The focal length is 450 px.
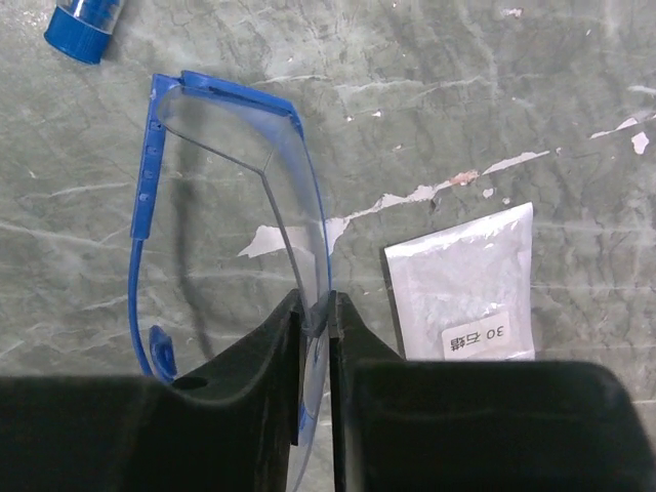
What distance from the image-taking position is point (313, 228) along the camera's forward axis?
0.513 ft

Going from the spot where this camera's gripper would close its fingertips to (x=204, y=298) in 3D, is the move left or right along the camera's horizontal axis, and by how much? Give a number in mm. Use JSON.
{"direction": "left", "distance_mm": 42}

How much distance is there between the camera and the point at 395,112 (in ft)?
0.465

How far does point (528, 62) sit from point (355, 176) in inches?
2.61

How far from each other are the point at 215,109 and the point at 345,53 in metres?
0.042

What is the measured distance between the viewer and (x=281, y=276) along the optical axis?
0.164m

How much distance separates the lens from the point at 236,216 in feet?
0.493

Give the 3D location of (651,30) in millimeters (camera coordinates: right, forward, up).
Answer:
(106, 141, 71)

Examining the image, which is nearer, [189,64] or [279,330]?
[279,330]

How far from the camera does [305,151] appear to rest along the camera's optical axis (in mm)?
143

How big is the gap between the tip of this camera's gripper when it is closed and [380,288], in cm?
3.4

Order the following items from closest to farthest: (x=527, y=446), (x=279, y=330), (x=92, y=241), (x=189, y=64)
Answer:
1. (x=527, y=446)
2. (x=279, y=330)
3. (x=189, y=64)
4. (x=92, y=241)

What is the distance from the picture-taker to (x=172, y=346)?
17.2 centimetres

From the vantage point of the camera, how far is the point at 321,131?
141mm

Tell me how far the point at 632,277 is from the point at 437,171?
0.113m

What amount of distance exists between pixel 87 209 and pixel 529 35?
149mm

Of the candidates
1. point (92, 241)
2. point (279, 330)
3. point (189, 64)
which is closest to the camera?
point (279, 330)

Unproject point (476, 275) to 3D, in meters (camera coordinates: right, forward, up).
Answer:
(0.059, 0.176, -0.012)

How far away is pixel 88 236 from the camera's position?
0.146 m

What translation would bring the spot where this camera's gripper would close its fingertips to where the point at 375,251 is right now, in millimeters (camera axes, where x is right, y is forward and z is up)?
(21, 16, 16)

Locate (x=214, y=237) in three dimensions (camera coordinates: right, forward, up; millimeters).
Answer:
(-39, 153, 3)

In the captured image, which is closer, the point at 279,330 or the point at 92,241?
the point at 279,330

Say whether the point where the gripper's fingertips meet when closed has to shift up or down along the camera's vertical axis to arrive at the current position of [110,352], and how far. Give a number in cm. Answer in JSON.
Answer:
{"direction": "down", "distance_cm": 2.2}

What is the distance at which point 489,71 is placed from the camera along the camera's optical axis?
0.140 m

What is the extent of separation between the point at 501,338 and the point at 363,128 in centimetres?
11.5

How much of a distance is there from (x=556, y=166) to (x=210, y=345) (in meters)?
0.147
